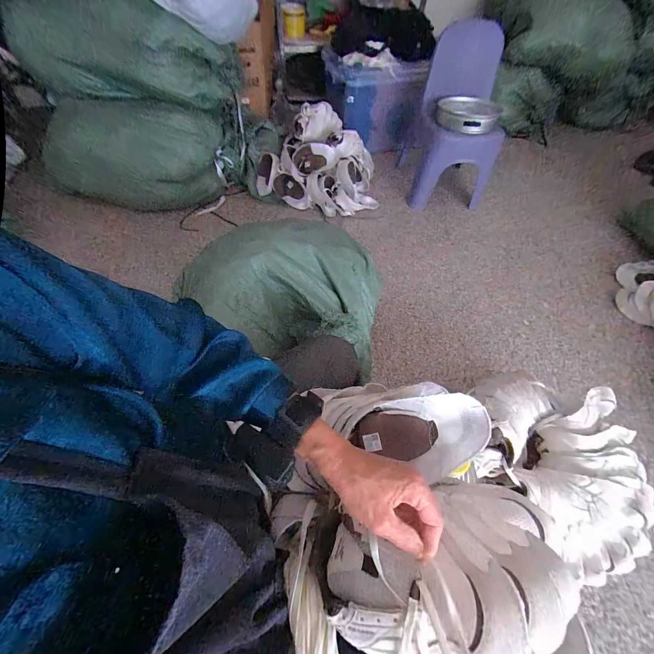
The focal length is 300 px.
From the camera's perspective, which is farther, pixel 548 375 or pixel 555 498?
pixel 548 375

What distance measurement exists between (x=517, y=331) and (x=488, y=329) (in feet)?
0.359

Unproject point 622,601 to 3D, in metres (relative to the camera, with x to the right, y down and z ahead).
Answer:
(0.693, 0.642, 0.698)

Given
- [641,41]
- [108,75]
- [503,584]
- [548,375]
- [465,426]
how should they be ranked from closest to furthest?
1. [503,584]
2. [465,426]
3. [548,375]
4. [108,75]
5. [641,41]

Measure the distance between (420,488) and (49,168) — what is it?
197.9cm

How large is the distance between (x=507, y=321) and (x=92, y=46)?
6.369ft

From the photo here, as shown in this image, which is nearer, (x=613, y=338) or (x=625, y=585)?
(x=625, y=585)

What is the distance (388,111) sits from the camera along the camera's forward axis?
4.973ft

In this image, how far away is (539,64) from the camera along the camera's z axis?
60.78 inches

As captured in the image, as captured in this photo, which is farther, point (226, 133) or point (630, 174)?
point (630, 174)

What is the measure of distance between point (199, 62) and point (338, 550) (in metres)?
1.665

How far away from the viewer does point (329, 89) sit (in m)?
1.545

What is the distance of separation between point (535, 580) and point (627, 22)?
2.457 m

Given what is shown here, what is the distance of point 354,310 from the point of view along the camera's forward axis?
74.9 centimetres

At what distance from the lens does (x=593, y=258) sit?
1.264 metres

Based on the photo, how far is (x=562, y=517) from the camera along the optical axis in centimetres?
57.0

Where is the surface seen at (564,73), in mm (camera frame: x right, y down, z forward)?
(1330, -1424, 1670)

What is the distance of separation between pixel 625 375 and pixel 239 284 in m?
1.281

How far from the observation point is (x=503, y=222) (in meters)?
1.395

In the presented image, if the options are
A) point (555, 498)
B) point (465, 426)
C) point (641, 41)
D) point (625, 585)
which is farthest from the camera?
point (641, 41)

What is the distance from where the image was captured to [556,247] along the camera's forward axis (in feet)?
4.295

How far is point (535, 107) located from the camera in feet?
5.464

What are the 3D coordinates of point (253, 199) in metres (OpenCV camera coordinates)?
(-0.356, -0.621, 1.448)
